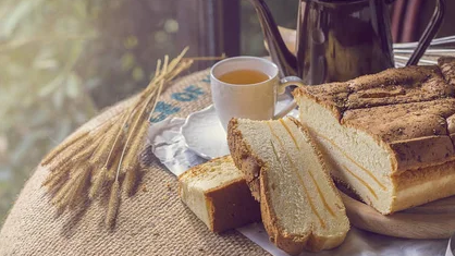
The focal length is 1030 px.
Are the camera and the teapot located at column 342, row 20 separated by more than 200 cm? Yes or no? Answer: No
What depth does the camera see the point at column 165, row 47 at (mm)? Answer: 1505 mm
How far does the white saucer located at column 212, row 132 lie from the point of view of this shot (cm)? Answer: 102.2 cm
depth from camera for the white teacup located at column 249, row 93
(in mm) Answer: 983 mm
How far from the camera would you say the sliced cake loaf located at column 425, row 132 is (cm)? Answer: 87.4 cm
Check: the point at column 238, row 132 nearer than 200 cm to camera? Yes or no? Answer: Yes
